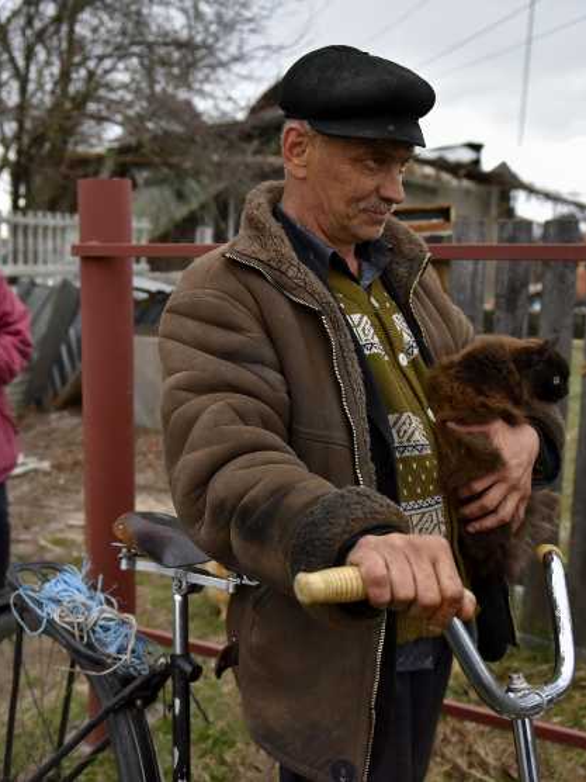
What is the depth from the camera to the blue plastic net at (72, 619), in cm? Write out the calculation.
Edges: (14, 590), (150, 658)
True span parallel to the image plane ≈ 35.6 cm
Span in the image = √((150 − 14)² + (658 − 590)²) = 152 px
Focal length ≈ 830 px
Depth = focal length × true span ÷ span in the image = 830 × 35.6 ÷ 152 = 194.4 cm
